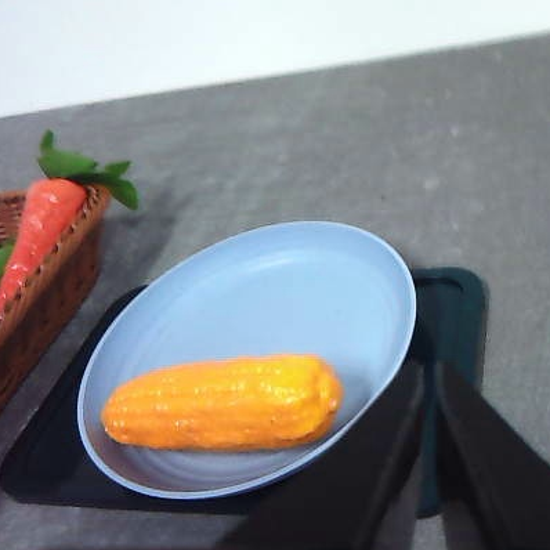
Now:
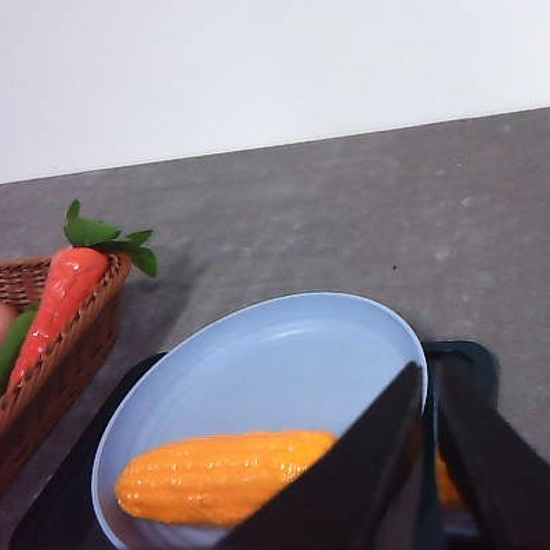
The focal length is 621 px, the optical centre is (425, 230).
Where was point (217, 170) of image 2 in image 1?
[198, 103]
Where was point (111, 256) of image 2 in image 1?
[89, 188]
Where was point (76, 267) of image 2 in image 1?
[53, 199]
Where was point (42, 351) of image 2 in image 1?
[21, 284]
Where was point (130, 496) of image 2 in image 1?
[116, 424]
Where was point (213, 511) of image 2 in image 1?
[201, 436]
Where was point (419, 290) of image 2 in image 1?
[408, 219]
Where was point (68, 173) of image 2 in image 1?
[45, 109]
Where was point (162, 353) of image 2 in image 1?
[144, 285]
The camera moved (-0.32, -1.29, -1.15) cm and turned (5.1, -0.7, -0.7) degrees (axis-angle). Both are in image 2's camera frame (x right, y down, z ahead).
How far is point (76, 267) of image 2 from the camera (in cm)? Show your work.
Match in image 1: (53, 199)
Lens distortion: small
With the camera's turn undone = (53, 199) rotated by (-5.1, 0.7, 0.7) degrees = (64, 250)
Parallax in y = 250 - 267 = -17 px
Pixels from centre = 250 - 230 = 20 px
Depth = (focal length · move down - pixels from centre · move ahead) / parallax = (621 · (-1.29) - 20 · (-1.15)) / (-17) = (-801.09 - (-23)) / (-17) = -778.09 / (-17) = 45.8 cm
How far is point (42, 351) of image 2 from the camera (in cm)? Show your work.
Match in image 1: (21, 284)
Lens distortion: small
With the camera's turn undone = (21, 284) rotated by (-5.1, 0.7, 0.7) degrees = (26, 335)
Parallax in x = 26 - 42 = -16 px
Pixels from centre = 26 - 425 = -399 px
Depth = (focal length · move right - pixels from centre · move ahead) / parallax = (621 · (-0.32) - (-399) · (-1.15)) / (-16) = (-198.72 - 458.85) / (-16) = -657.57 / (-16) = 41.1 cm
